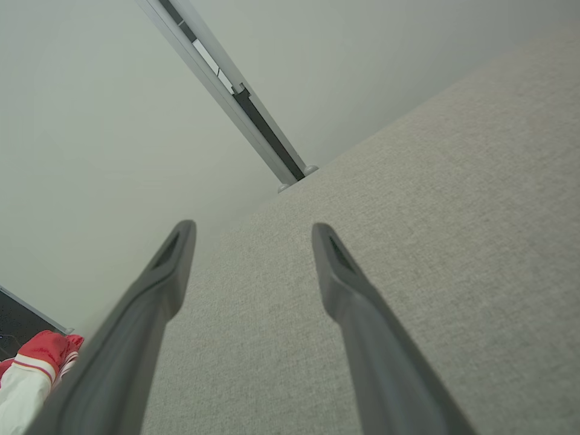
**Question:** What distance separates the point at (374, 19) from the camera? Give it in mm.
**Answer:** 601 millimetres

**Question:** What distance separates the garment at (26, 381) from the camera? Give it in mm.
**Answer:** 381 millimetres

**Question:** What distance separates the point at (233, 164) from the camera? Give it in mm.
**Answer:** 737 millimetres

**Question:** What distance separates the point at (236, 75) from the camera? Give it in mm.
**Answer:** 639 millimetres

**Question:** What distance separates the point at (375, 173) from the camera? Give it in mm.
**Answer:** 337 millimetres

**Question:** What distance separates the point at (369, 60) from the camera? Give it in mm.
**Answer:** 641 millimetres

